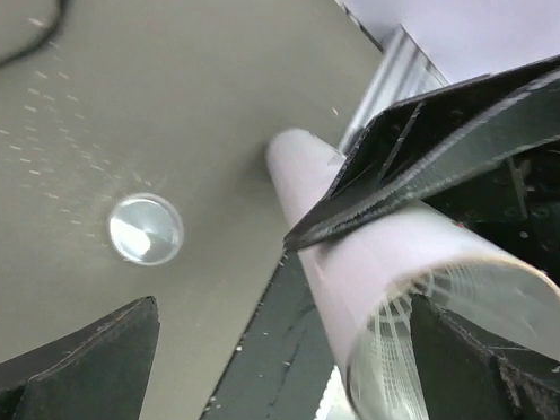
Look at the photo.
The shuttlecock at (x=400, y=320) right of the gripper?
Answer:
yes
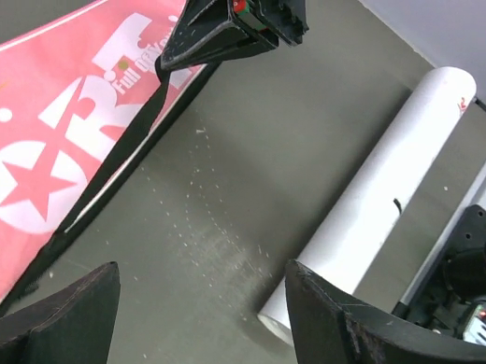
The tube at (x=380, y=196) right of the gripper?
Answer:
yes
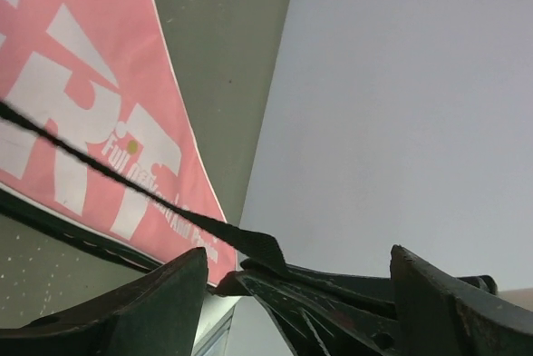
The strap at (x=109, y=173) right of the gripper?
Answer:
no
